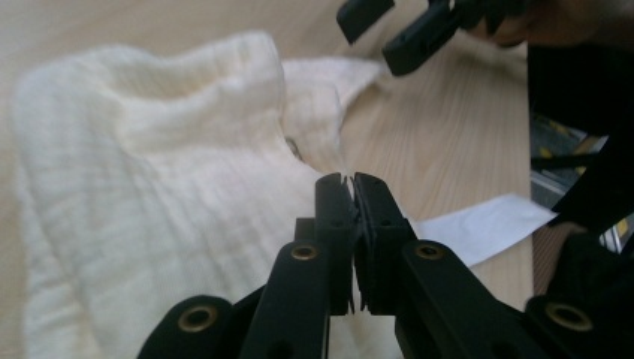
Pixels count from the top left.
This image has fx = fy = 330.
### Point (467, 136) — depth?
22.2 centimeters

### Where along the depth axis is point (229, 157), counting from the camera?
16.1 centimeters

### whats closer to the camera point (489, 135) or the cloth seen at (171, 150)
The cloth seen at (171, 150)

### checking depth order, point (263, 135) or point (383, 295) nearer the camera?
Point (383, 295)

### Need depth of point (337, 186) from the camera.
10.1 centimeters

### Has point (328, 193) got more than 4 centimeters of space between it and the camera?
Yes

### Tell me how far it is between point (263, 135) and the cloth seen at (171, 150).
4.5 centimeters

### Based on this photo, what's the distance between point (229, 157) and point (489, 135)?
18.1 centimeters

